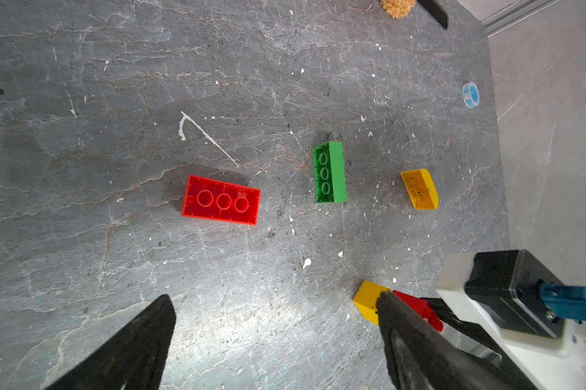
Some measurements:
Q: I need the approach-axis distance from the fingertips to the green brick seen at <330, 187>.
A: Still 15.4cm.
Q: What is the depth gap between the gripper fingertips and the square yellow brick seen at <370, 291>, along the approach direction only?
A: About 12.2cm.
Q: If I'm looking through this camera, how far away is the lego seen at <215, 200>?
A: Maybe 18.6cm.
